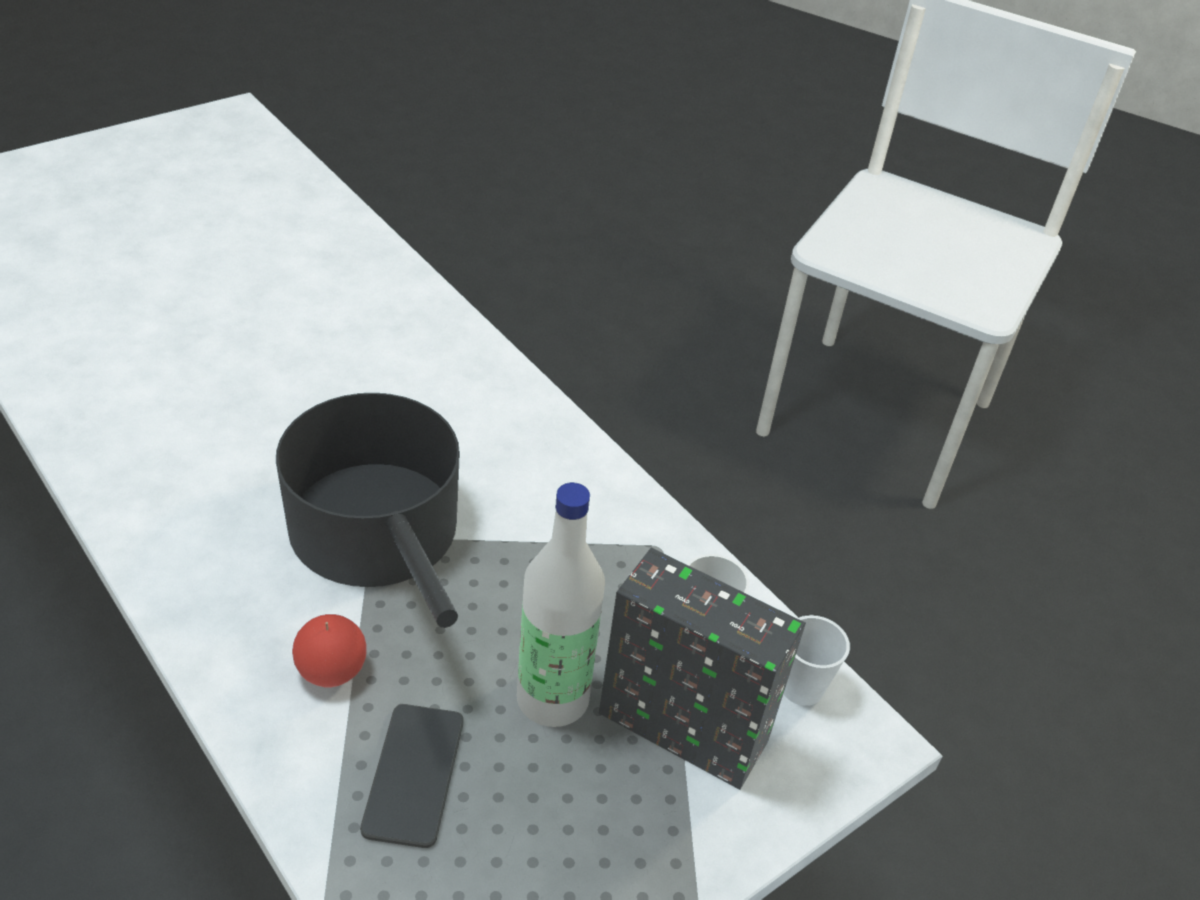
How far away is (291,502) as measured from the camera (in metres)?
1.320

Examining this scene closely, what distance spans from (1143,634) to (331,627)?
171.4 centimetres

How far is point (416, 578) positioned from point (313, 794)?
226 millimetres

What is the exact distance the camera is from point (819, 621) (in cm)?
129.0

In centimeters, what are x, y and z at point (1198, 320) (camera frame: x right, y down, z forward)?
(151.0, -32.7, 311.4)

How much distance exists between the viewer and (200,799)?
193.1 cm

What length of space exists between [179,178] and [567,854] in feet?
4.189

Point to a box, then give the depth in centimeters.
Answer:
(697, 666), 114.2 centimeters

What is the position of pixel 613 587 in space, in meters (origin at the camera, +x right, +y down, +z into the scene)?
(0.015, 0.156, 1.400)

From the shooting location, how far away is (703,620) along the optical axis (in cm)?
112.4

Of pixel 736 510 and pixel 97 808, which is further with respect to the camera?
pixel 736 510

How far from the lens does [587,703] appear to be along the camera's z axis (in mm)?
1272

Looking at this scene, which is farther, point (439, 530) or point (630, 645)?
point (439, 530)

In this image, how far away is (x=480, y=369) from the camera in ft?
5.434

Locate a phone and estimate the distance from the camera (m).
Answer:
(413, 776), 1.195 m

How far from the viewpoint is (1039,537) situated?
2507 millimetres

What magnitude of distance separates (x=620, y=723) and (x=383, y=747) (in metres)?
0.240

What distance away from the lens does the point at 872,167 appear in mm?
2584

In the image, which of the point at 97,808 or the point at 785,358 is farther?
the point at 785,358
